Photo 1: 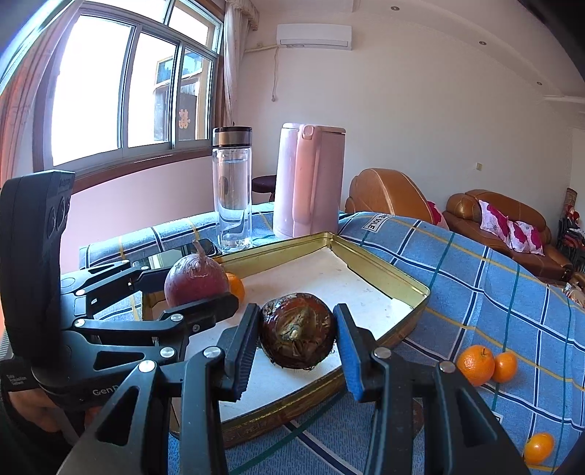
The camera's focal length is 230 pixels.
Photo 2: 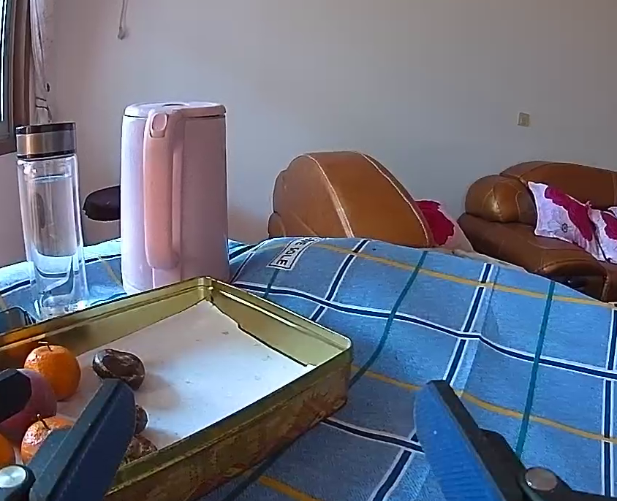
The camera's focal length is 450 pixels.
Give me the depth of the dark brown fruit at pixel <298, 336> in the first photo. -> approx. 0.3 feet
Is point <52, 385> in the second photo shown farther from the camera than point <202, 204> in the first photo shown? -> nope
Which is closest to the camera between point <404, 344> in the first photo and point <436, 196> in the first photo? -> point <404, 344> in the first photo
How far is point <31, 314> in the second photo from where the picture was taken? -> approx. 1.4 feet
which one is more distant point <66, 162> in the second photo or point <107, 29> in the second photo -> point <107, 29> in the second photo
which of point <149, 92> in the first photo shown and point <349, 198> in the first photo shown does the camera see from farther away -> point <349, 198> in the first photo shown
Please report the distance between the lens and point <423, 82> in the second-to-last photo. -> approx. 5.4 feet
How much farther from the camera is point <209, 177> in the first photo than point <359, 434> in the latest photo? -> 5.1 feet
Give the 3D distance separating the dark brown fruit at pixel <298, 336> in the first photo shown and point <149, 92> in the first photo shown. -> approx. 5.8 feet
